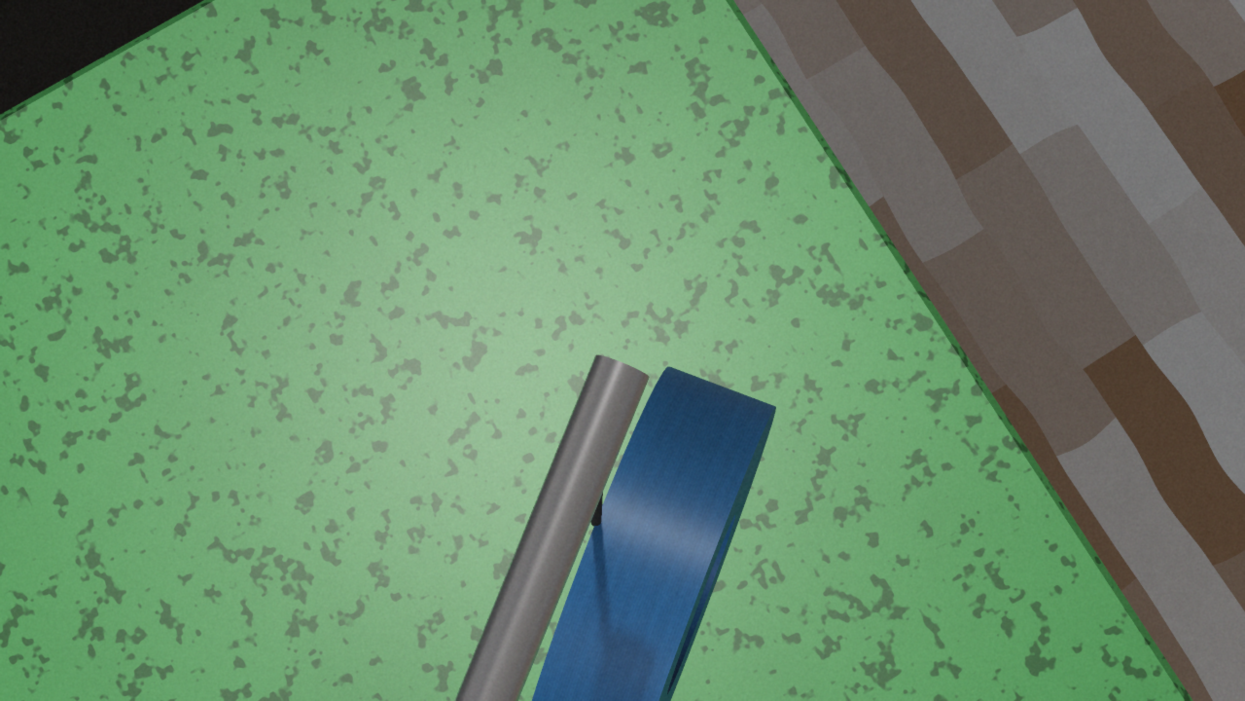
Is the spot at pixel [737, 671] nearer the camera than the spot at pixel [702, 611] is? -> no
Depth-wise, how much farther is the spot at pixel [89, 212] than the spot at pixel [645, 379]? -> approx. 28.9 cm
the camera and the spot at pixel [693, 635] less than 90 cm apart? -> yes
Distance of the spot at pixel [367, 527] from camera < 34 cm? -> no
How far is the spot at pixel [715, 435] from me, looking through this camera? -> approx. 56.0 cm
